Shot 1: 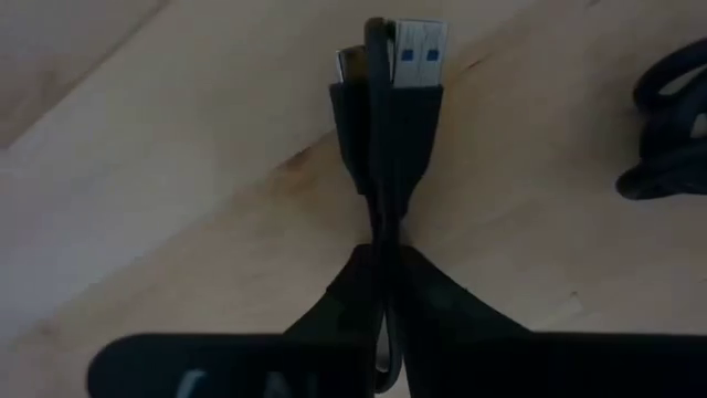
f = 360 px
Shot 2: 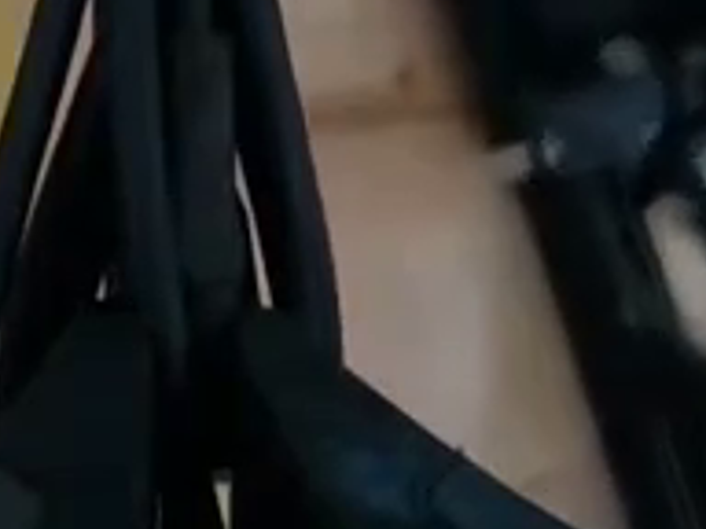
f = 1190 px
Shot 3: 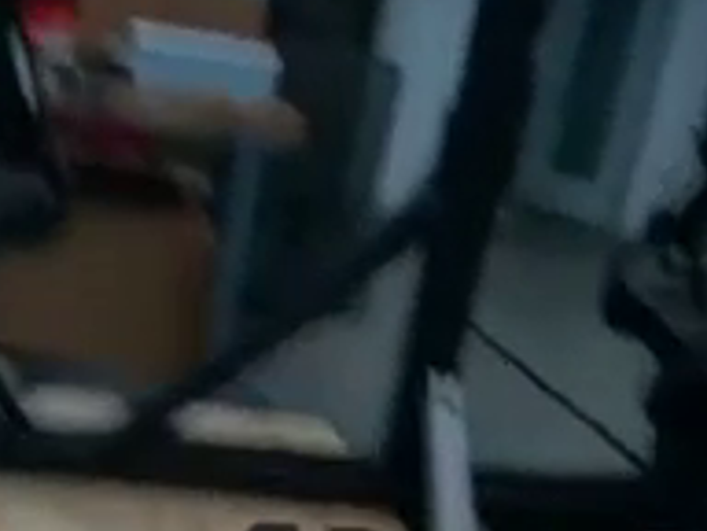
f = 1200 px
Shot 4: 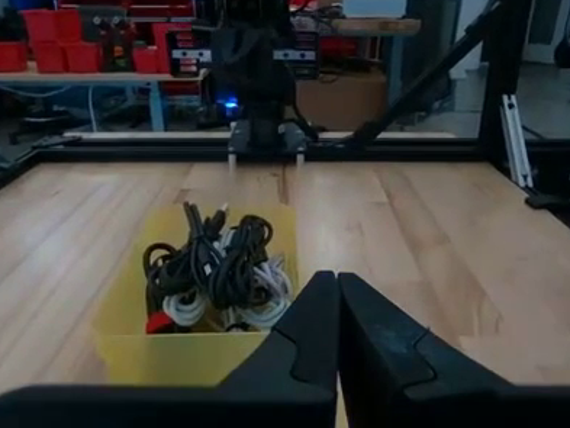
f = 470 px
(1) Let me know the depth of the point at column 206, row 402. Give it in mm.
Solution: Approx. 35 mm
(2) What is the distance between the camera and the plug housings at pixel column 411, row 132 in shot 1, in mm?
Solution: Approx. 96 mm
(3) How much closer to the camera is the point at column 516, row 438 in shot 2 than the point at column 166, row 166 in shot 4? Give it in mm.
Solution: 274 mm
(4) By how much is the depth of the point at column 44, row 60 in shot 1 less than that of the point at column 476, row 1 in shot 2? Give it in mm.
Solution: 407 mm
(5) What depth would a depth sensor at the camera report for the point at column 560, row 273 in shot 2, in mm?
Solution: Approx. 533 mm
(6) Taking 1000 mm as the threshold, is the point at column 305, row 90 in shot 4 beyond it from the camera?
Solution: Yes
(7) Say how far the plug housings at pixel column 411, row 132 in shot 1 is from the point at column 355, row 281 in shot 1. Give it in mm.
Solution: Approx. 43 mm
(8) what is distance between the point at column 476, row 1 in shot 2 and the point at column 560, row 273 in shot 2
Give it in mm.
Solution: Approx. 120 mm
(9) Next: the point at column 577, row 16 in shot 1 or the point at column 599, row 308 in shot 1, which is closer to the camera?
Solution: The point at column 577, row 16 in shot 1
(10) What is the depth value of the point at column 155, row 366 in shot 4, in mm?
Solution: Approx. 283 mm
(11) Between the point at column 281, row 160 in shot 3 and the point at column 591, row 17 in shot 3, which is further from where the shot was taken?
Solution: The point at column 591, row 17 in shot 3
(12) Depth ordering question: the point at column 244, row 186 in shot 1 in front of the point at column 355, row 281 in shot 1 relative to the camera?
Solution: No
